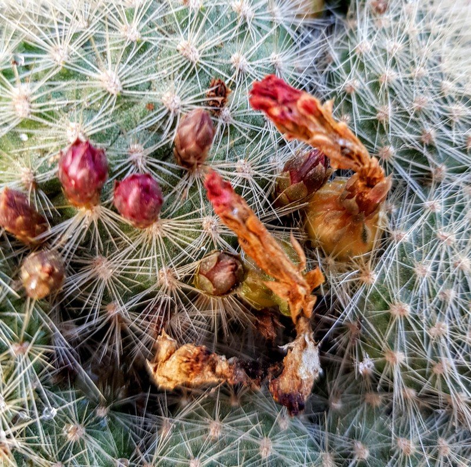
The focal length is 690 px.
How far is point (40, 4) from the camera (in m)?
0.12
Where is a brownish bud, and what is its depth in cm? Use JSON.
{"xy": [193, 138], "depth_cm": 10.8}
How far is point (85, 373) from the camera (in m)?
0.12
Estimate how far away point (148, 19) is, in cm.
11.6
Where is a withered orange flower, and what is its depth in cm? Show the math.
Pixel: (282, 287)
Endpoints: (214, 172), (309, 394)
Span in pixels = sqrt((309 - 214)**2 + (394 - 172)**2) = 241 px
Real span ~ 3.8 cm
Distance = focal length * real span / span in pixels = 690 * 3.8 / 241 = 10.9 cm
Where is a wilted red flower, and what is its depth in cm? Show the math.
Pixel: (308, 122)
Endpoints: (254, 83), (366, 162)
Span in pixels = sqrt((366 - 254)**2 + (162 - 83)**2) = 137 px
Real span ~ 2.0 cm
Distance = focal length * real span / span in pixels = 690 * 2.0 / 137 = 10.1 cm
